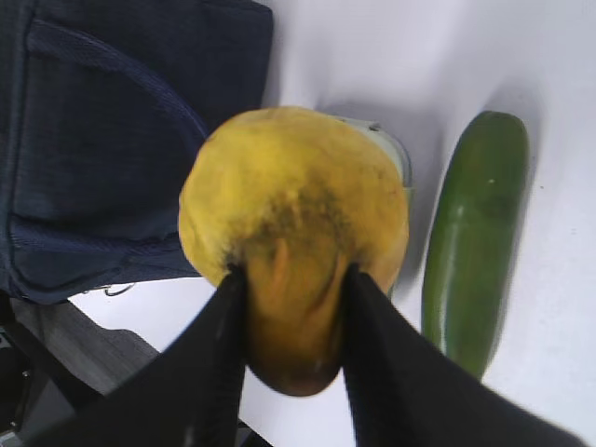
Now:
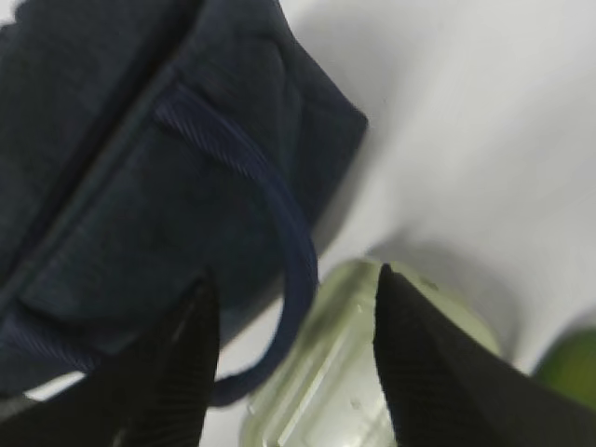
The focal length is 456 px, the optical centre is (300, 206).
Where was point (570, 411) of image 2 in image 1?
on the gripper
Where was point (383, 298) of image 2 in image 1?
on the gripper
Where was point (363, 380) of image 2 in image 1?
hidden
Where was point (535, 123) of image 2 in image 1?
out of view
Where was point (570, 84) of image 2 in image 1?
out of view
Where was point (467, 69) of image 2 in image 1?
out of view
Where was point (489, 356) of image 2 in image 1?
on the gripper
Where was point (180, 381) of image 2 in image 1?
on the gripper
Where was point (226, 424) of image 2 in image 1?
hidden
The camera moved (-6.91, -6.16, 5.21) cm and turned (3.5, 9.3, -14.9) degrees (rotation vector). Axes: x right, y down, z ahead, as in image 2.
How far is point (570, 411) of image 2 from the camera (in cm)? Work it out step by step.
Match in image 1: it moves with the camera, so can't triangulate
Depth by eye ≈ 6.4 cm
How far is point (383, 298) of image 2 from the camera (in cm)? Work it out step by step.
Match in image 1: it moves with the camera, so can't triangulate
Depth by eye ≈ 10.9 cm
